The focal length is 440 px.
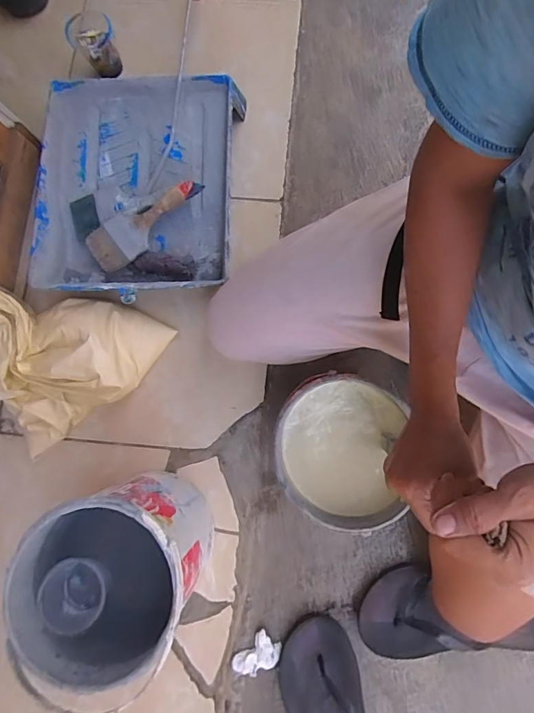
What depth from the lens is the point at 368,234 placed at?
18.54 inches

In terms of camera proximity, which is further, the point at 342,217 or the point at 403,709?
the point at 403,709

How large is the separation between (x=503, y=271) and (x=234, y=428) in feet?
1.381

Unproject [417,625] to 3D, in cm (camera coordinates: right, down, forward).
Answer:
(20.5, 35.7, 62.2)

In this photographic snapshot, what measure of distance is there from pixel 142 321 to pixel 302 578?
444mm

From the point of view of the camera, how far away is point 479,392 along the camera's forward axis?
1.582ft

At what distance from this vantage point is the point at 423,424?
0.383 m

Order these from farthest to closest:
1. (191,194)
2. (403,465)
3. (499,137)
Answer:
(191,194) → (403,465) → (499,137)

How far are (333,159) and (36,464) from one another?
2.192ft

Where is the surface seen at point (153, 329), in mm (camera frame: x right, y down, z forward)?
(-164, -42, 655)

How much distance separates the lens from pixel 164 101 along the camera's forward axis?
0.636m

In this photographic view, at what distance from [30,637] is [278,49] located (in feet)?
2.952

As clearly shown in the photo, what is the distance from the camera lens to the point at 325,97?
739 mm

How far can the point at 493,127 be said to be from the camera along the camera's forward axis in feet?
0.845

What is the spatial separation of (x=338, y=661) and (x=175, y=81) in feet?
2.829

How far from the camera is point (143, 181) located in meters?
0.650

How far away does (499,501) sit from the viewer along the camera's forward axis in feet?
0.890

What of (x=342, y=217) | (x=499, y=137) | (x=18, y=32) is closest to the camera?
(x=499, y=137)

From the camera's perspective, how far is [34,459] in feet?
2.208

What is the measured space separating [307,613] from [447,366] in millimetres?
472

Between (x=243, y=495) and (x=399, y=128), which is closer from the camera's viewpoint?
(x=243, y=495)

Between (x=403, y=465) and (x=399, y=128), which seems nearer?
(x=403, y=465)

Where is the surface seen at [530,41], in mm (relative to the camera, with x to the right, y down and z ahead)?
(132, -157, 196)
